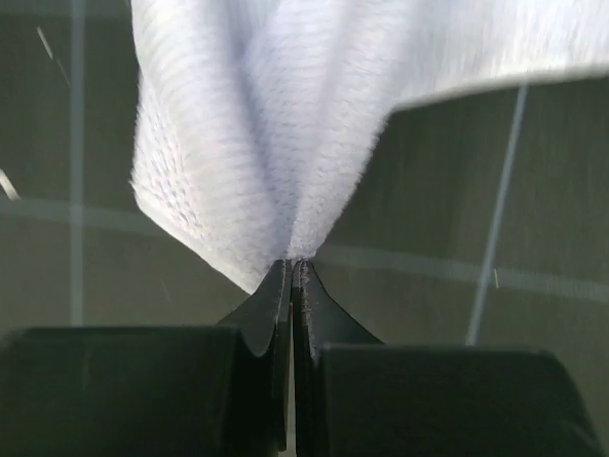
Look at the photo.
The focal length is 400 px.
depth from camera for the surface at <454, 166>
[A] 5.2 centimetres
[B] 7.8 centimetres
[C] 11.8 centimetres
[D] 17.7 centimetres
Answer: [D]
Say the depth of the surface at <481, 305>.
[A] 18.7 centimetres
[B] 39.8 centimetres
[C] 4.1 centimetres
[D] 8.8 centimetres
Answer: [A]
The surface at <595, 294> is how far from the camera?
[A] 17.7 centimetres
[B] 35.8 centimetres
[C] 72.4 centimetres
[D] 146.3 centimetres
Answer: [A]
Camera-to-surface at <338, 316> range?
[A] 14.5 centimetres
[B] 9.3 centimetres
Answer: [B]
